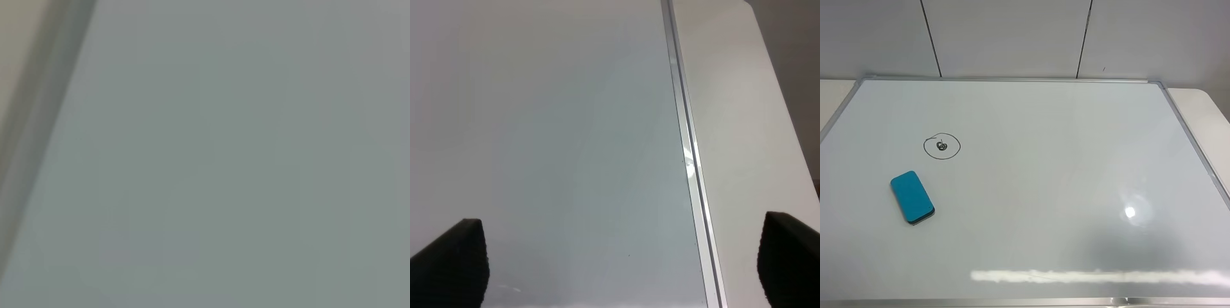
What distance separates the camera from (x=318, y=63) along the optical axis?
1.491 feet

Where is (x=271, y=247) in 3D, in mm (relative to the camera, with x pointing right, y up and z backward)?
(27, -39, -393)

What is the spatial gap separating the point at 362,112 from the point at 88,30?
0.434ft

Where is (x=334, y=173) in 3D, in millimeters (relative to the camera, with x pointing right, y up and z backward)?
(56, -9, -418)

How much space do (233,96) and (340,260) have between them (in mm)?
94

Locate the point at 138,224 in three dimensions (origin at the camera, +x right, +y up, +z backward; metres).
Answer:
(-0.027, -0.029, -0.394)

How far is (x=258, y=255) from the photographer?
39.0cm

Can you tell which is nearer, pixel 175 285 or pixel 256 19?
pixel 175 285

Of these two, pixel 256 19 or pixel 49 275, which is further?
pixel 256 19

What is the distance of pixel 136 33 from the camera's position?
1.493 ft

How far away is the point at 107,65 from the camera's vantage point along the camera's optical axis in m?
0.443

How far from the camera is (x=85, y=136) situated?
41.8 cm

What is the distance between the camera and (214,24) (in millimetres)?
463

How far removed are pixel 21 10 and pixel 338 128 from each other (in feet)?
0.521

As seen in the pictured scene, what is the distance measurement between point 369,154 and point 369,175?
0.44 inches

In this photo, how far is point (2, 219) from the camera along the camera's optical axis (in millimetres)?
390

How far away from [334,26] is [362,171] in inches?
3.37

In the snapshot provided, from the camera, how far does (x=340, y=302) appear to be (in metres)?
0.381

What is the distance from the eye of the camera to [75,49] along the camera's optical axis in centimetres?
44.8

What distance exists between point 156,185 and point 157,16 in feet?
0.320
